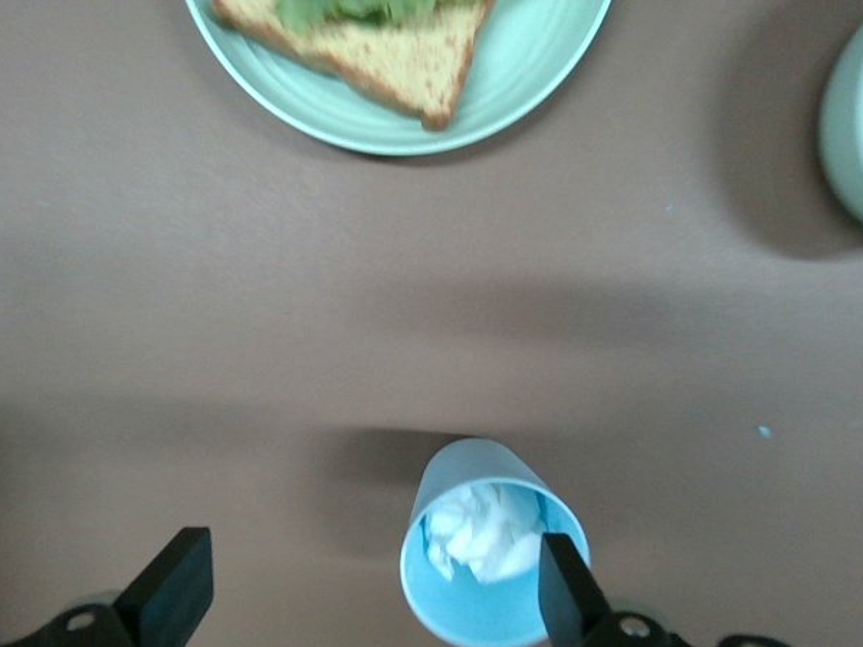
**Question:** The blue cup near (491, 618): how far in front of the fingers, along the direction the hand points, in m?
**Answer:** Roughly 0.077 m ahead of the tips.

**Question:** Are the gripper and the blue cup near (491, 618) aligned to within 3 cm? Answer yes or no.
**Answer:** No

